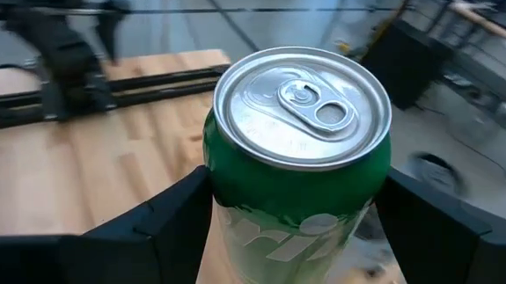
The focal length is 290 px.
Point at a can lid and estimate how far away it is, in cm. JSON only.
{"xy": [303, 112], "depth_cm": 8.3}
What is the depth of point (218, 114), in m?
0.082
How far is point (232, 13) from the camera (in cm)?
301.2
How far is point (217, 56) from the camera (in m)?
0.877
